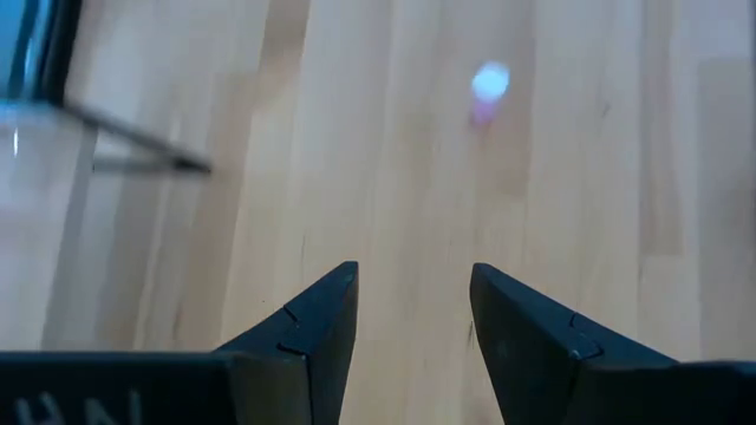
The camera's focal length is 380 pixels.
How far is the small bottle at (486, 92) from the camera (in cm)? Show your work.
Actual size ~ 2.5 cm
Opposite edges: (472, 86), (500, 99)
Size in pixels = sqrt((500 - 472)**2 + (99 - 86)**2) = 31 px
Depth = focal length * actual size / size in pixels = 380 * 2.5 / 31 = 30.6 cm
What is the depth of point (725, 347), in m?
0.31
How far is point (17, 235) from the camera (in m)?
0.25
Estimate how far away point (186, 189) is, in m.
0.40
